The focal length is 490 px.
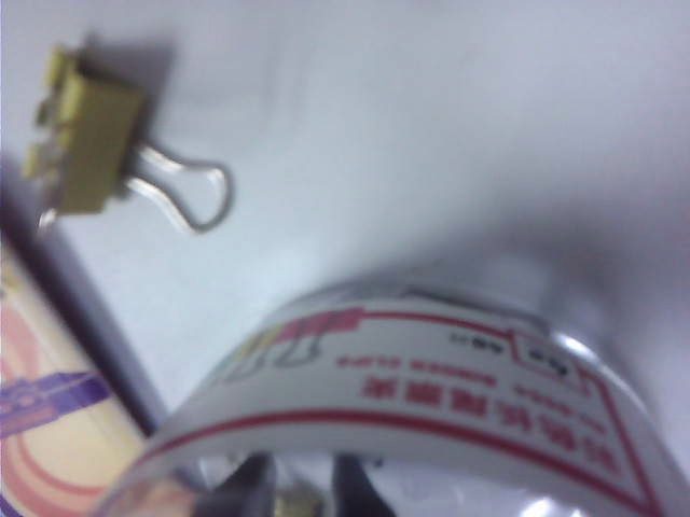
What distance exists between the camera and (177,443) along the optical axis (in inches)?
2.69

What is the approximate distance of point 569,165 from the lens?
0.251 feet

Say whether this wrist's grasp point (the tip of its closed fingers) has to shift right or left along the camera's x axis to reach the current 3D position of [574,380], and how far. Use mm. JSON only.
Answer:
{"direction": "right", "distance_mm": 39}

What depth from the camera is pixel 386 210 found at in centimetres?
8.4

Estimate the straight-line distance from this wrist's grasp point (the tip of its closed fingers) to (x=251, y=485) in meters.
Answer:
0.015

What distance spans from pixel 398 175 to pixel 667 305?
0.049 m

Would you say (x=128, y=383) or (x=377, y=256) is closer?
(x=377, y=256)

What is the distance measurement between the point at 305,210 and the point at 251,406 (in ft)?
0.121

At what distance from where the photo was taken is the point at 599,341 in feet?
0.278

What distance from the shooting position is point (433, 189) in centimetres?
8.2

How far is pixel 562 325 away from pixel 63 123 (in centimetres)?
8.9

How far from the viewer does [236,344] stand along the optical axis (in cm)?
10.0

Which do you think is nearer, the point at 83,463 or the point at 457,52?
the point at 457,52

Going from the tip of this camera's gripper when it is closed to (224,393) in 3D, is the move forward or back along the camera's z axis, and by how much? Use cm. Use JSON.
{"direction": "back", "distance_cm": 2.5}

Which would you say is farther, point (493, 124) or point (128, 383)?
point (128, 383)

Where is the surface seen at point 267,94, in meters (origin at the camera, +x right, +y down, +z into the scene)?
(-0.014, -0.028, 0.082)

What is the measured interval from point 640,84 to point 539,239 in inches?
1.04

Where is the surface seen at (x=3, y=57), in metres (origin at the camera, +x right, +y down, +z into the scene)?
(-0.063, -0.037, 0.088)

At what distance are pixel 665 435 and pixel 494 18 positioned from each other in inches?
3.04

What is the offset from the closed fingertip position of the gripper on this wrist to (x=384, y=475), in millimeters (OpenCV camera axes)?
(15, 5, 2)

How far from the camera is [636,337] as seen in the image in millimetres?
83

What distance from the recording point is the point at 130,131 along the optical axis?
0.087 m

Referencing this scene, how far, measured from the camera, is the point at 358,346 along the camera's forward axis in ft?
0.217

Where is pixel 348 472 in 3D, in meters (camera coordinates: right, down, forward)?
(-0.001, 0.037, 0.085)

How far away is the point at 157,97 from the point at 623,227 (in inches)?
3.17
